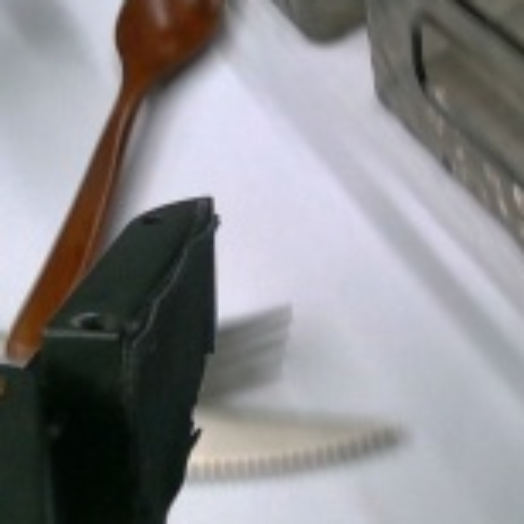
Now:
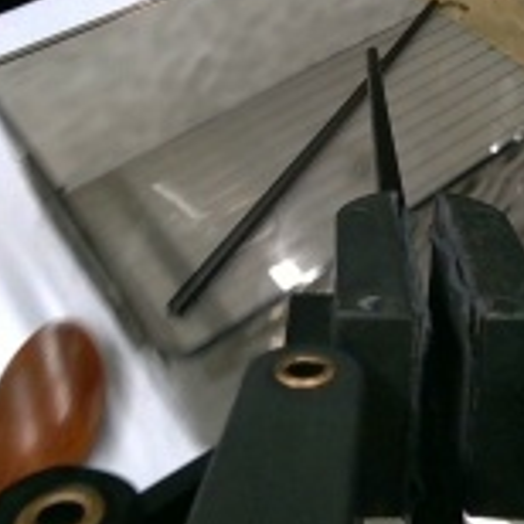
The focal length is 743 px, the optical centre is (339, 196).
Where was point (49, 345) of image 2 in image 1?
out of view
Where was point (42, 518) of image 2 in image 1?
on the gripper
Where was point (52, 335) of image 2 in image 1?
out of view
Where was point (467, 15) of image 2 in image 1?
out of view
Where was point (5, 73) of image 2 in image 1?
out of view
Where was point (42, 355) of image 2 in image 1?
out of view
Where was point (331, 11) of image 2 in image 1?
out of view
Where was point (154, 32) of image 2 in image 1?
out of view
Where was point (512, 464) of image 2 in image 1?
on the gripper
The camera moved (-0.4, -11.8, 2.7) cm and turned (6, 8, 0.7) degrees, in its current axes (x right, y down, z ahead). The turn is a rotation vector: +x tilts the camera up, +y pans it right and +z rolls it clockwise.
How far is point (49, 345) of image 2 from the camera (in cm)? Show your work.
Same point in image 1: out of view, so can't triangulate
Depth: about 26.8 cm
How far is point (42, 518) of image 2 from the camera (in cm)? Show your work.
Same point in image 1: it moves with the camera, so can't triangulate
Depth: about 5.7 cm
